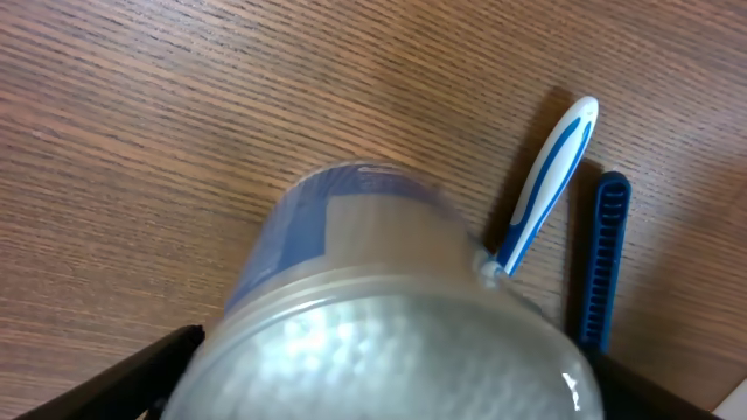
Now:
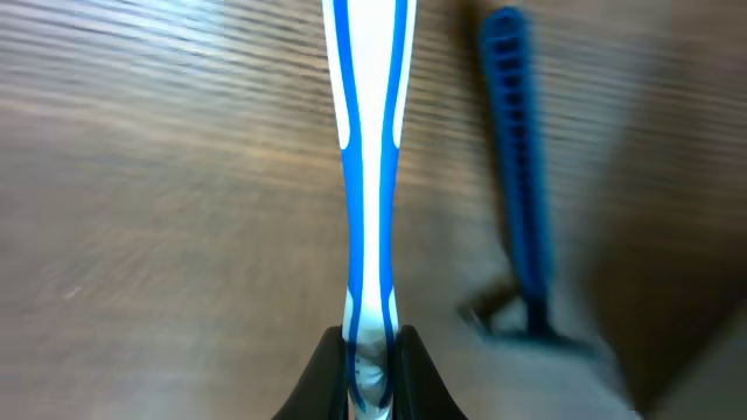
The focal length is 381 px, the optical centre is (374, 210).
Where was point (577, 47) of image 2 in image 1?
[647, 199]
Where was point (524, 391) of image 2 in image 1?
out of view
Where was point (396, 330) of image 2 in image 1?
on the gripper
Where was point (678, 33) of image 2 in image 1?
[711, 199]
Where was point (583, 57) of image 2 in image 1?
[649, 206]
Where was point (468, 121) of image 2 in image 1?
[564, 238]
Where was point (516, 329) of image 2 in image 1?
hidden
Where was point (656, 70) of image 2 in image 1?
[693, 221]
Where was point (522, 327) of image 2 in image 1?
hidden
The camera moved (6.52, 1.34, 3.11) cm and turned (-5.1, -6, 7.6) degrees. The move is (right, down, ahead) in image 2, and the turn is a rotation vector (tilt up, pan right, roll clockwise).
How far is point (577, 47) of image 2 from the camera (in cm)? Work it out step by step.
Same point in image 1: (647, 199)
Lens distortion: small
Corrected for the turn = (647, 199) rotated by (5.1, 6, -7.6) degrees = (709, 120)
Disparity in x = 709 - 577 = 132 px
Pixels from centre = 709 - 374 = 335 px
Depth = (focal length · move right - pixels from centre · move ahead) / disparity = (381 · 6.52 - 335 · 3.11) / 132 = (2484.12 - 1041.85) / 132 = 1442.27 / 132 = 10.9 cm
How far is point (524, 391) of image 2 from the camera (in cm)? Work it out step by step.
Same point in image 1: out of view, so can't triangulate
Depth by eye ≈ 17.2 cm
